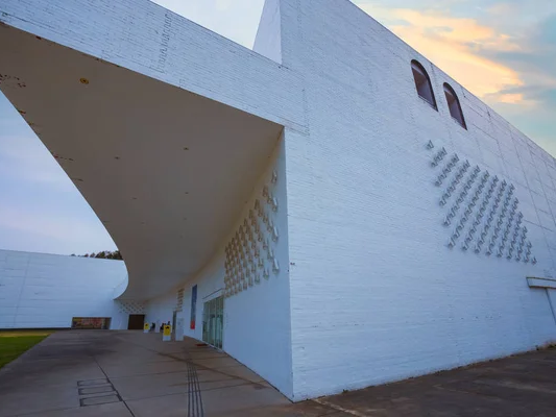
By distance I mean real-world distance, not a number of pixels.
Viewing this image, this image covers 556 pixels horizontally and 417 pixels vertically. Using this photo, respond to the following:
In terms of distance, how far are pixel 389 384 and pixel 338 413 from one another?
6.98ft

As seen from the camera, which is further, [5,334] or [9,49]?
[5,334]

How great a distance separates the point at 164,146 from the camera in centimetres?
572

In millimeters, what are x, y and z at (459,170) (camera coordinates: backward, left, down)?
(-9836, -6158, -1300)

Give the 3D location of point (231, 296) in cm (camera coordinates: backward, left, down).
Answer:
(-933, 157, 290)

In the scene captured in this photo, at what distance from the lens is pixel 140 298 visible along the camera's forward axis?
96.1ft

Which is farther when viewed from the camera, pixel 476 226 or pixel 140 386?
pixel 476 226

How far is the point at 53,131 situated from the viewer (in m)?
5.25

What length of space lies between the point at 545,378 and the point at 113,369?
9.05m

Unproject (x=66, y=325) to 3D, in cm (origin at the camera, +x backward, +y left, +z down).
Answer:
(-2493, 1891, 1044)

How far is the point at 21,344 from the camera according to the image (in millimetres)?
11523

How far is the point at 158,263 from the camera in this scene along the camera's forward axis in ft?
49.2

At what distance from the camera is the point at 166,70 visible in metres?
4.38

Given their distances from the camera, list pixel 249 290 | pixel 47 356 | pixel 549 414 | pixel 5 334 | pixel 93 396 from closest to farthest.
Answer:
pixel 549 414 → pixel 93 396 → pixel 249 290 → pixel 47 356 → pixel 5 334

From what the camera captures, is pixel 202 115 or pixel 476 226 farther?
pixel 476 226

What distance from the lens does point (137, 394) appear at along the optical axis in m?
4.49

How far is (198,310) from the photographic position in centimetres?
1545

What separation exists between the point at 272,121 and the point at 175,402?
485cm

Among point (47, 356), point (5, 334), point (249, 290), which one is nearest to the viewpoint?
point (249, 290)

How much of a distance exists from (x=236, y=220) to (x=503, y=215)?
1023 cm

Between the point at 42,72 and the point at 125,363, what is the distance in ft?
22.6

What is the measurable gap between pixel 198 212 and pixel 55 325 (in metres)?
25.2

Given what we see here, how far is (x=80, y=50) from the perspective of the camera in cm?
380
